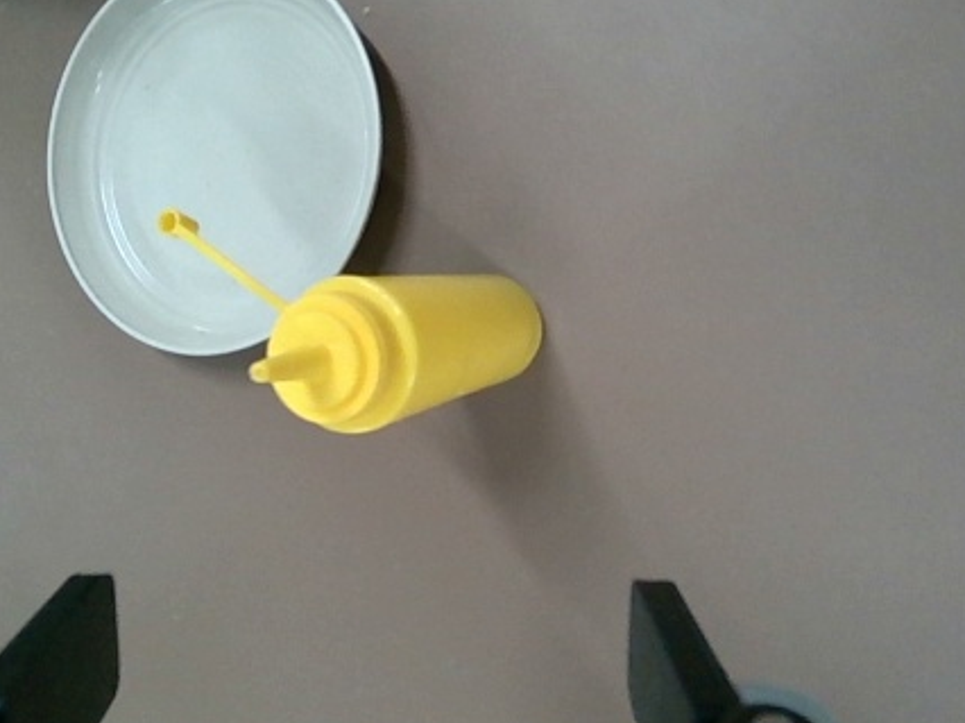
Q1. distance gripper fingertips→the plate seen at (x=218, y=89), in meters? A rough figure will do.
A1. About 0.33 m.

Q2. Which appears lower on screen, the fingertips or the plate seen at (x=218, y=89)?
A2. The fingertips.

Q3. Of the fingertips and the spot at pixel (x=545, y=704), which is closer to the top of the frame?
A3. The fingertips.

